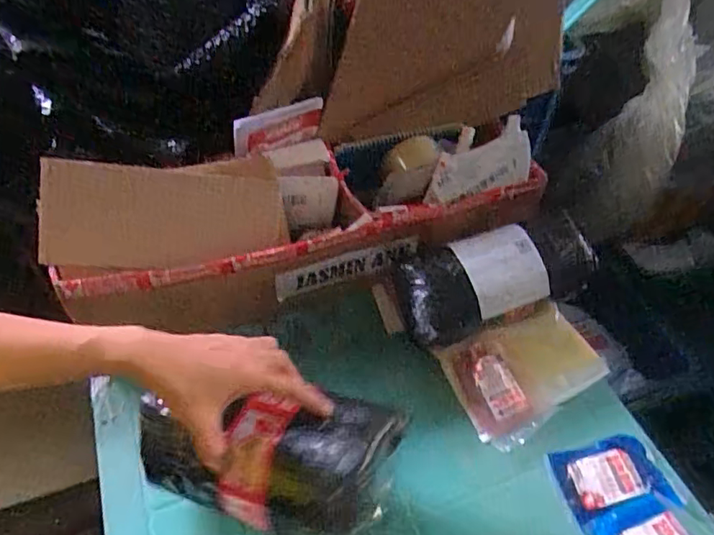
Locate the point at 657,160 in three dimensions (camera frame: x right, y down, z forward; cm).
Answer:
(64.6, -23.0, 116.1)

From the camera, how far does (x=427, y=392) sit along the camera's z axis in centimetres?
69.0

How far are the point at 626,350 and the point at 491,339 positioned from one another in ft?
2.888

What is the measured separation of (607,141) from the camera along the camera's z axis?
1.144 metres

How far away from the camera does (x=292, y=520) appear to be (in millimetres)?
466

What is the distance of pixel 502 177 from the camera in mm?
694

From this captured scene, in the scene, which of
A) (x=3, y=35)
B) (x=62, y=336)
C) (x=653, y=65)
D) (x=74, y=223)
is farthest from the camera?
(x=653, y=65)

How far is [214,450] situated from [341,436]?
4.18 inches

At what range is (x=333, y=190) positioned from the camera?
68.8 centimetres

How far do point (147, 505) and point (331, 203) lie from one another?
0.393 meters

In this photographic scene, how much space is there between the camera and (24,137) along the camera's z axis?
2.218ft

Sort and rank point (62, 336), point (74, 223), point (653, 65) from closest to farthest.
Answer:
1. point (62, 336)
2. point (74, 223)
3. point (653, 65)

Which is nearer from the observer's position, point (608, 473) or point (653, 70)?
point (608, 473)

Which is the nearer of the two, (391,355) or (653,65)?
(391,355)

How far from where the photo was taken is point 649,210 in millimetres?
1287

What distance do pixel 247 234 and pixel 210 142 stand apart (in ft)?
0.595

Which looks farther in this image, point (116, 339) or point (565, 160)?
point (565, 160)

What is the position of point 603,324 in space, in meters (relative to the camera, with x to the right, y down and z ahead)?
(0.660, 0.153, 1.452)

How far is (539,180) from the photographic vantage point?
2.366 feet

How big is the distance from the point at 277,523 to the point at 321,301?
30.0 centimetres

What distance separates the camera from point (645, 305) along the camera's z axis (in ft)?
4.619

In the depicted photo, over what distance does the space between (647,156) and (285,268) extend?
895 mm

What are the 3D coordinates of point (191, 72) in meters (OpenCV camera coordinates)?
(-0.205, -0.241, 0.688)
